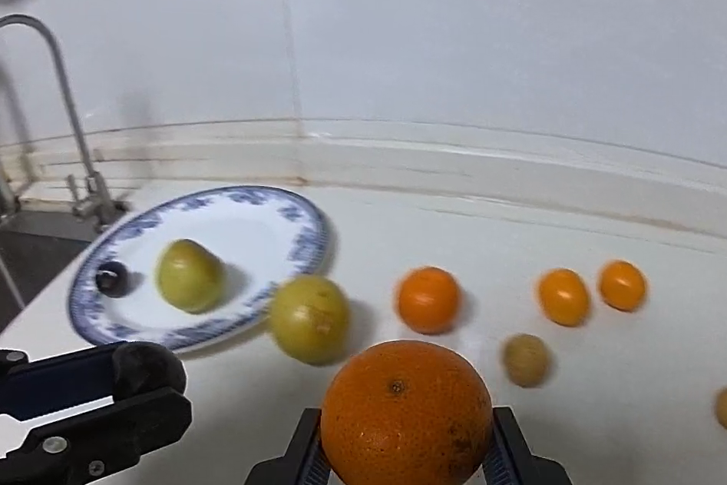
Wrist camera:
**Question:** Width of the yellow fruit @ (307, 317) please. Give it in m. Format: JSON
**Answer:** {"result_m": 0.045}

